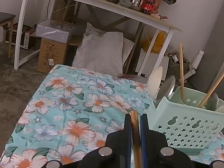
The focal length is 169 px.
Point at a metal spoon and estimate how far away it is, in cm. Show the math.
Pixel: (169, 86)
Opposite edges: (157, 105), (174, 76)
Apparent size = √((174 - 157)² + (105 - 76)²) = 34 px
True size ≈ 6.0 cm
Distance = focal length × true size / apparent size = 169 × 6.0 / 34 = 29.8 cm
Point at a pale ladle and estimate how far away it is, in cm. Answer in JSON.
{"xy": [154, 79], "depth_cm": 29.8}
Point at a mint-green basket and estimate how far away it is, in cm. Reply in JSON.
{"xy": [187, 123], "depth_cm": 30.4}
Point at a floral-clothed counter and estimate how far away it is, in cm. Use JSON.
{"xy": [58, 123], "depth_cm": 29.8}
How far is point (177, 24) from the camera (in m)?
2.253
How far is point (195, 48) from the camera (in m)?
2.399
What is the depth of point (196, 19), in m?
2.235
